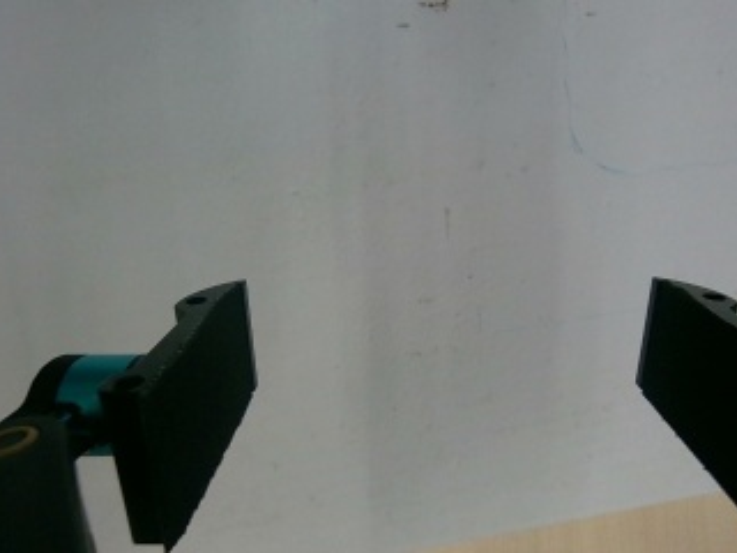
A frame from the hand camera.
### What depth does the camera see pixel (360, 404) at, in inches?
Around 10.0 in.

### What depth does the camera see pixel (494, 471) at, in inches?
Around 10.7 in.

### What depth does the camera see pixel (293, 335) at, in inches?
Around 9.6 in.

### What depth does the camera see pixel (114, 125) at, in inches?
Around 8.6 in.

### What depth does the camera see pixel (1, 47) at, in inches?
Around 8.2 in.

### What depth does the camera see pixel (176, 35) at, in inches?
Around 8.4 in.

